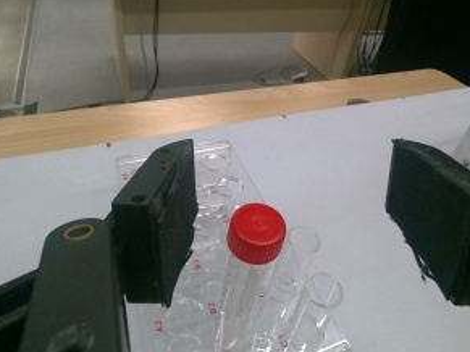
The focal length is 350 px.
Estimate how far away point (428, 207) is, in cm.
8.4
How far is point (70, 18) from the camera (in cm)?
231.7
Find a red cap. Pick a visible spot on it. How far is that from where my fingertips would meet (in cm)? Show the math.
Where the fingertips would meet: pixel (287, 165), depth ≈ 11.2 cm
Red cap: pixel (255, 238), depth ≈ 12.3 cm
Forward = object depth - fingertip depth = 12.3 - 11.2 = 1.1 cm
Right of the fingertips ≈ -1.0 cm
Down from the fingertips ≈ 2.6 cm
Distance = √(forward² + right² + down²) = √(1.1² + (-1.0)² + 2.6²) = 3.0 cm
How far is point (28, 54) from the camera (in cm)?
186.4
